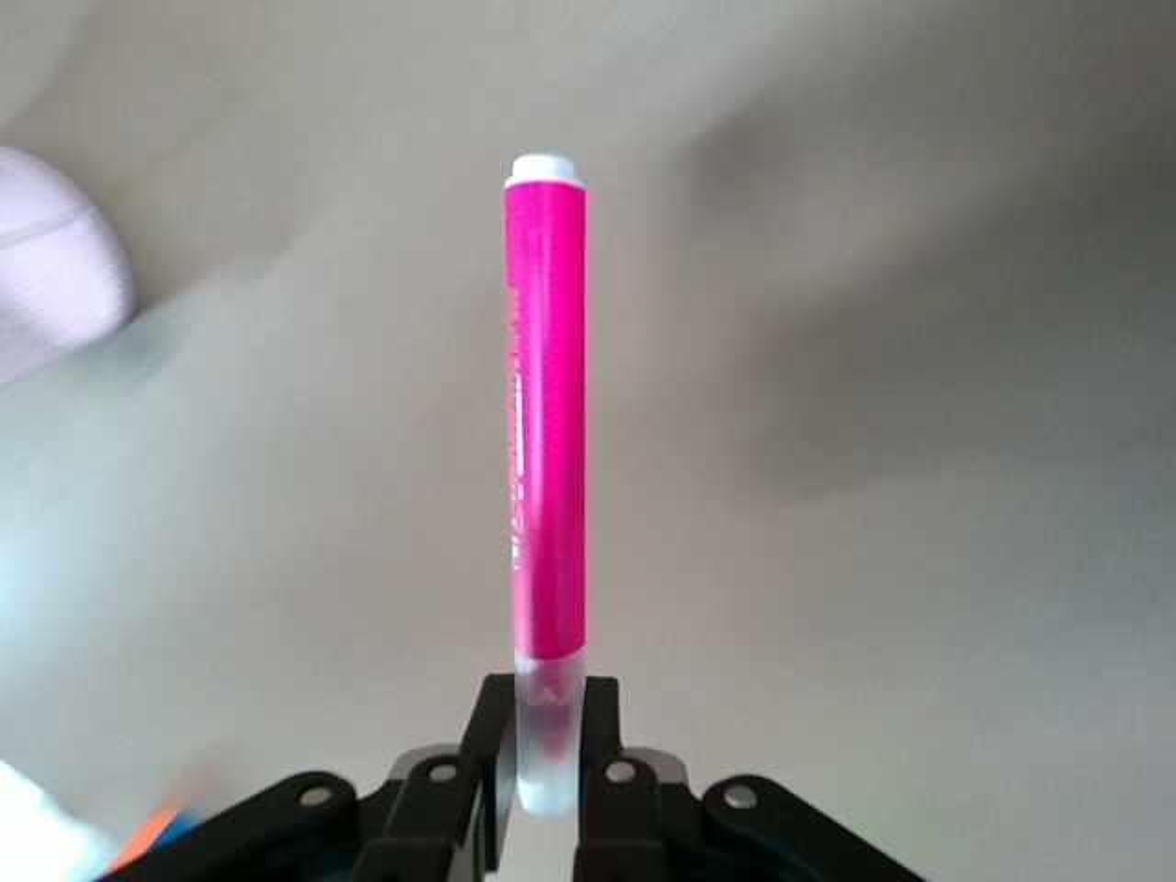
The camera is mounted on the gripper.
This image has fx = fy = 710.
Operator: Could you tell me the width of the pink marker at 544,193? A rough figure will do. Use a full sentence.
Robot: The width of the pink marker at 544,193 is 13 millimeters.
